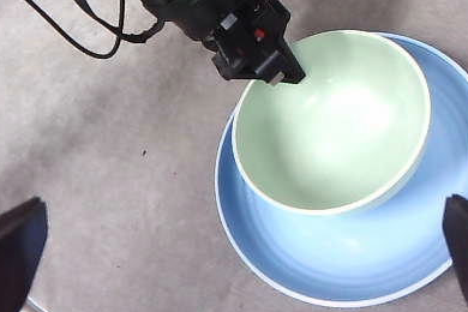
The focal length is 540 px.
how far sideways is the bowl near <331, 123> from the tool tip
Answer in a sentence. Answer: The left/right gap between the gripper fingers and the bowl near <331, 123> measures 0.067 m right.
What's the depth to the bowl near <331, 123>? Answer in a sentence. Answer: The camera sees the bowl near <331, 123> at a depth of 0.416 m.
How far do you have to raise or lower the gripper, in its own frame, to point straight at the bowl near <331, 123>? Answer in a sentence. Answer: The up/down offset of the bowl near <331, 123> from the tool axis, in the gripper frame, is 0.107 m down.
